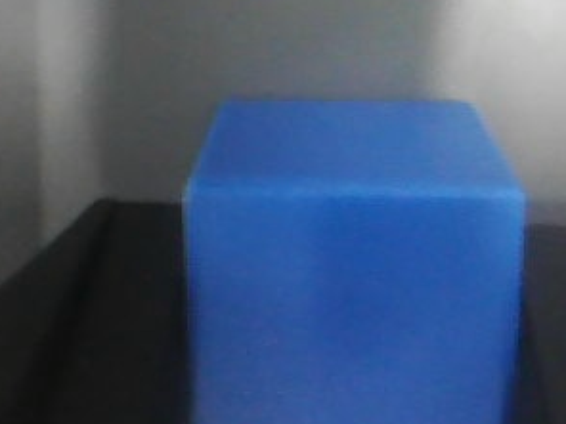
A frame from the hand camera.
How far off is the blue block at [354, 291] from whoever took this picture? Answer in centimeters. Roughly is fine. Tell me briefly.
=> Looks like 10 cm.
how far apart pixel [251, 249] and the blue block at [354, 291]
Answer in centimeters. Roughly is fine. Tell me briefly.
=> It comes to 1 cm.
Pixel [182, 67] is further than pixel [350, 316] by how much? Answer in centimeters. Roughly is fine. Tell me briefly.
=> Pixel [182, 67] is 3 cm farther back.
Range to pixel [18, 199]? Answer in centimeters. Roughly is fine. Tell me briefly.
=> About 13 cm from the camera.
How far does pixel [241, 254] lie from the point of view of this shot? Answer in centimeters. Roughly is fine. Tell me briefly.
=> Estimated at 10 cm.
